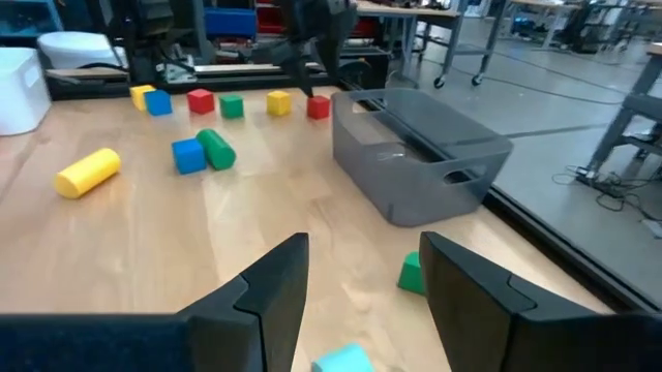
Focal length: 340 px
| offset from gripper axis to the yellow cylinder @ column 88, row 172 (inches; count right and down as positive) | -10.5, 2.0 |
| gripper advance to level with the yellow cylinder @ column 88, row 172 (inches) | 9.2 |
